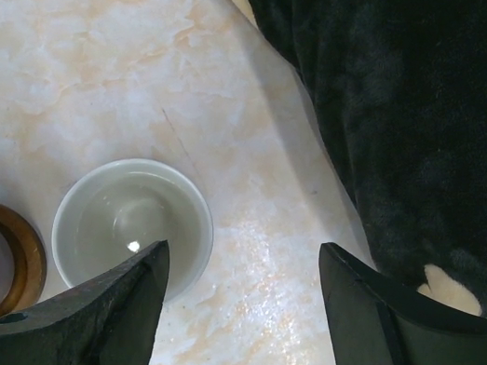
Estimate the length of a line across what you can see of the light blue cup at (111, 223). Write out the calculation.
Real size ≈ 8.1 cm
Edges: (55, 215), (212, 239)
Size in the image = √((212 − 55)² + (239 − 215)²) = 159 px
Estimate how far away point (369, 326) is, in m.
0.09
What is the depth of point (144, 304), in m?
0.12
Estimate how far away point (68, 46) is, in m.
0.30
